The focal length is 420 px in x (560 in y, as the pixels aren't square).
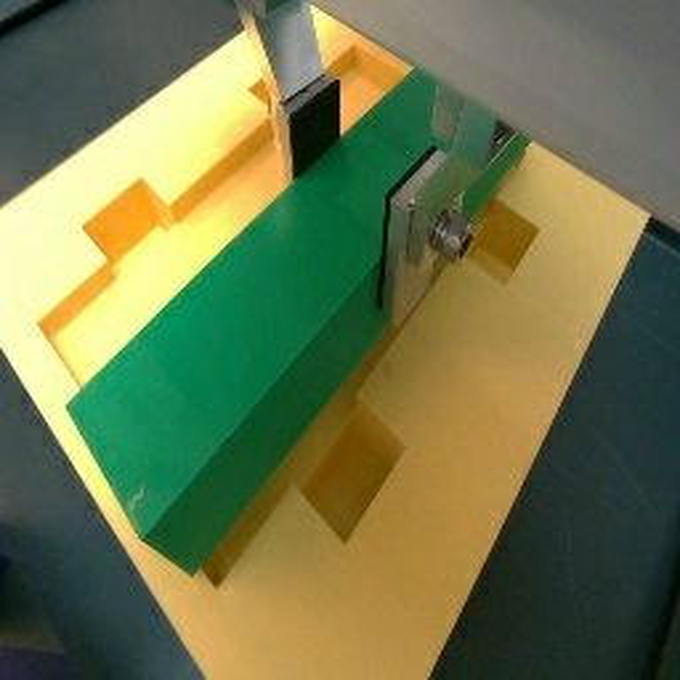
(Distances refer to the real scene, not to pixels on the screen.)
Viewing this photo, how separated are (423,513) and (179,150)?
0.570 feet

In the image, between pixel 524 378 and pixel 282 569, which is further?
pixel 524 378

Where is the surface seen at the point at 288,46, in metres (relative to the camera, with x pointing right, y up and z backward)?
(-0.013, 0.066, -0.124)

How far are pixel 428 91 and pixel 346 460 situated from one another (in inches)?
4.40

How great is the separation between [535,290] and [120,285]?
0.591ft

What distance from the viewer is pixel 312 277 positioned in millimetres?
120

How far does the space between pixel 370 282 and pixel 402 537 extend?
6.1cm

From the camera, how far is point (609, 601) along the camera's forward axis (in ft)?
0.567

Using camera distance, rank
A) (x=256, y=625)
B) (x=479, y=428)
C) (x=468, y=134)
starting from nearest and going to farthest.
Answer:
(x=468, y=134) → (x=256, y=625) → (x=479, y=428)

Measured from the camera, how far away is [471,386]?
15.3 cm

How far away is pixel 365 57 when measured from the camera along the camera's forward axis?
24.9 centimetres

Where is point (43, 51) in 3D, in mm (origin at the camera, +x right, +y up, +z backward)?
(-239, 179, -341)

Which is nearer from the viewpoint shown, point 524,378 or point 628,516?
point 524,378

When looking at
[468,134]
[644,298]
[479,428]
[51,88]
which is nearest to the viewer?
[468,134]

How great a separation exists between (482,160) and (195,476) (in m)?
0.088

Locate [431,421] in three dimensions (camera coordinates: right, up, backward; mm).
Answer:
(35, -22, -148)

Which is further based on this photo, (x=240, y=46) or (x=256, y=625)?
(x=240, y=46)

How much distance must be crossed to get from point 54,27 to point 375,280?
15.41 inches

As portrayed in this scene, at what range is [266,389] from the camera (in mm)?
105

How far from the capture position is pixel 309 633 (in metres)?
0.120

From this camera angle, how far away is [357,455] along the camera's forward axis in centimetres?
16.6

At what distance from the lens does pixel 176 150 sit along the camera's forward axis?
0.684ft

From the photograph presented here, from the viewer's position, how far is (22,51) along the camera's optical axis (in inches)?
13.42
